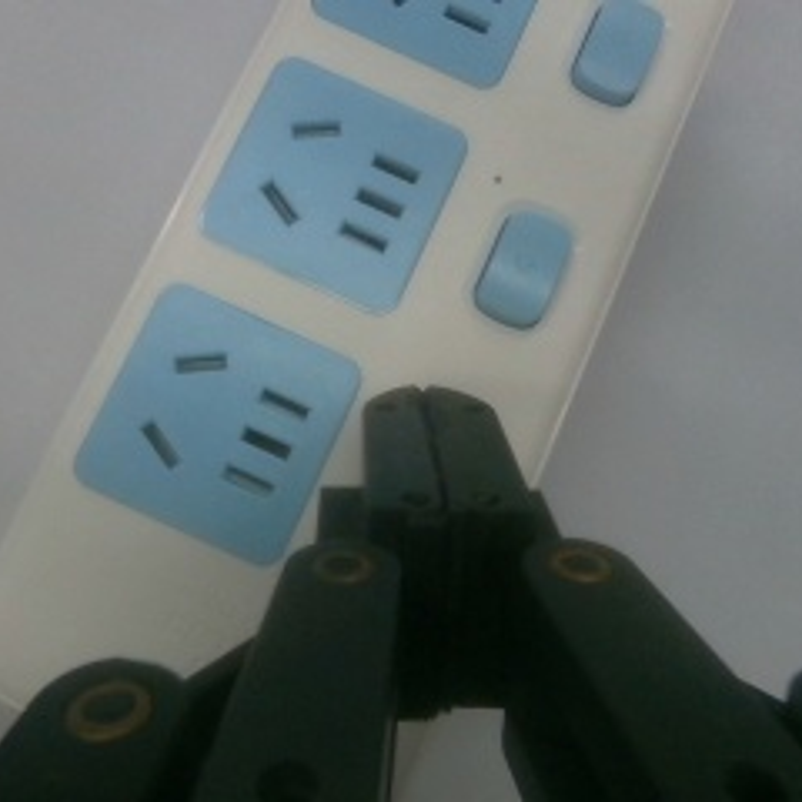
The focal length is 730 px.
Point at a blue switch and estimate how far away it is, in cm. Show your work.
Position in the image: (519, 265)
Edges: (499, 318), (548, 219)
Size in pixels = sqrt((548 - 499)^2 + (318 - 219)^2) = 110 px
Physical size ≈ 1.7 cm
Distance from the camera = focal length * physical size / size in pixels = 730 * 1.7 / 110 = 11.3 cm
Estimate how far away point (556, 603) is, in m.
0.066
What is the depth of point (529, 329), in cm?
10.8
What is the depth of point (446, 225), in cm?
11.3
